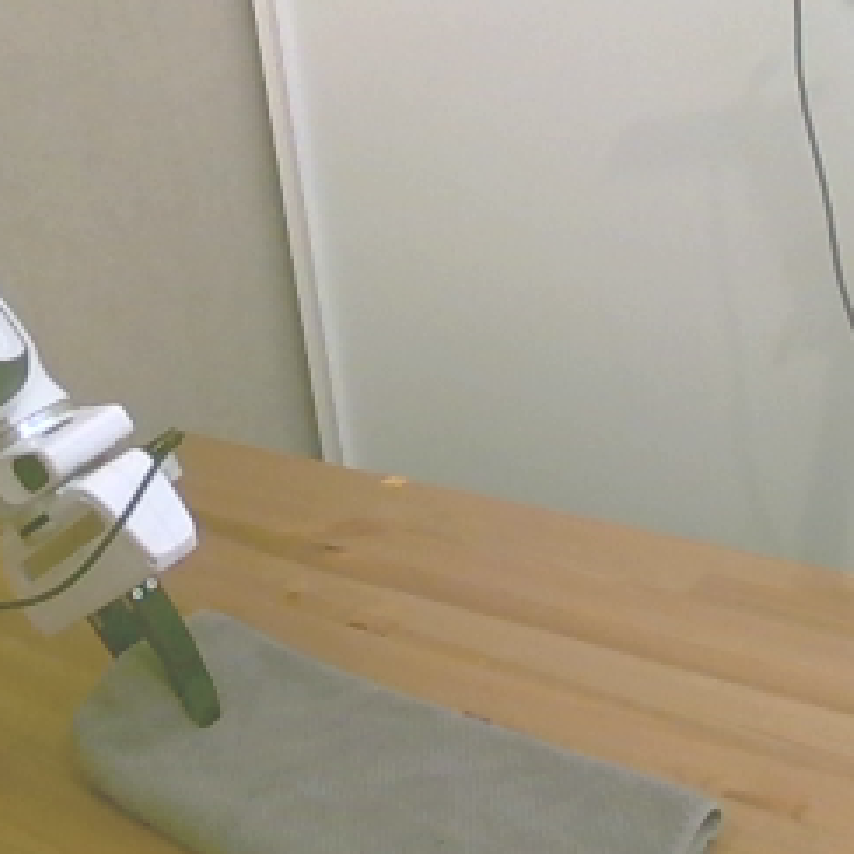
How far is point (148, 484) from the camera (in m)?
0.832
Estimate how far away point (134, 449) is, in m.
0.847
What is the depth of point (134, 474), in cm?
83.2
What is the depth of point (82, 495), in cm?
82.4
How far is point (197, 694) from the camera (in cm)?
86.8
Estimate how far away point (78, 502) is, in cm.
83.8
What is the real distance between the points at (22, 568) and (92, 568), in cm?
9.7
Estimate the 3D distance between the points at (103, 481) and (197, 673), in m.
0.146
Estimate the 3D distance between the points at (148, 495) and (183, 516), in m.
0.025
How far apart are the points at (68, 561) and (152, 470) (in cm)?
10.2
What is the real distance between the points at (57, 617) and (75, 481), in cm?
15.3
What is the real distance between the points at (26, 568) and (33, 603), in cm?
2.7
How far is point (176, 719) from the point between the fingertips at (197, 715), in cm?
2.0
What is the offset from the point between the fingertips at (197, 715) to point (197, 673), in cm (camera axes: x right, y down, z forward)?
0.3, -3.3, -2.2
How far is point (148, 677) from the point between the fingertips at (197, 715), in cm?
4.2
